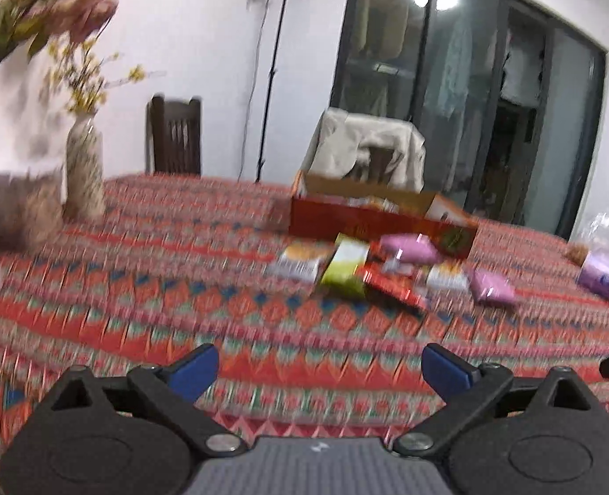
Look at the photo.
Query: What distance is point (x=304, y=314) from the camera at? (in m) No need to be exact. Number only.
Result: 0.3
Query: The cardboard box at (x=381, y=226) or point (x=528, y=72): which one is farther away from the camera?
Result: point (x=528, y=72)
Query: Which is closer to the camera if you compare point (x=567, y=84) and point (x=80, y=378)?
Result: point (x=80, y=378)
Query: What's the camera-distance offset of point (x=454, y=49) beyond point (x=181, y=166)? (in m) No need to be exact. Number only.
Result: 0.9
